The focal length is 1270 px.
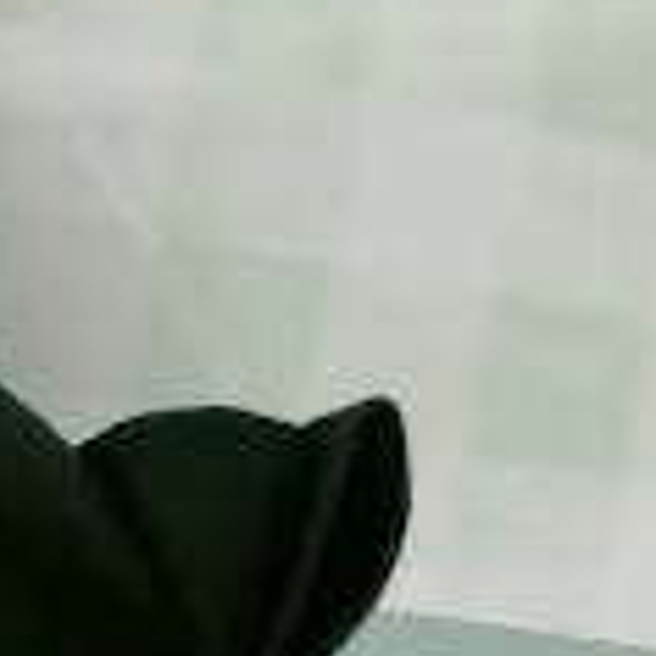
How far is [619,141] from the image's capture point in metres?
0.317

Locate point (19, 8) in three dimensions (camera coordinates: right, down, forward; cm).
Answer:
(-7.1, -7.3, 29.5)

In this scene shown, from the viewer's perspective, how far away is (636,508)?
12.70 inches

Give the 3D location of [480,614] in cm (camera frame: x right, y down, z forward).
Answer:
(3.8, 7.2, 31.8)

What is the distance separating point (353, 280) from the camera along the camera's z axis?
12.17 inches

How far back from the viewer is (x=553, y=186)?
31.5cm

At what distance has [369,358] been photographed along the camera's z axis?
1.020ft

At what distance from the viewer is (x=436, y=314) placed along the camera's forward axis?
0.313m

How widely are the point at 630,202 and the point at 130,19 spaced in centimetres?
12.7

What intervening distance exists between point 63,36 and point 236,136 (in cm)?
4.5

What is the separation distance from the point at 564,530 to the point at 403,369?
58 mm

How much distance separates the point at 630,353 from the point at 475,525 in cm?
5.7

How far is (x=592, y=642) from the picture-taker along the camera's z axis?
12.69 inches

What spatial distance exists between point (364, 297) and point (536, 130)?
0.187 ft

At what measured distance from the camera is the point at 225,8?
301mm

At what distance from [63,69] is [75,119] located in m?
0.011

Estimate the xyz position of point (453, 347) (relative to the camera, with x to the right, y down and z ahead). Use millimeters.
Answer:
(30, 5, 314)

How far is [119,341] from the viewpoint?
0.302m
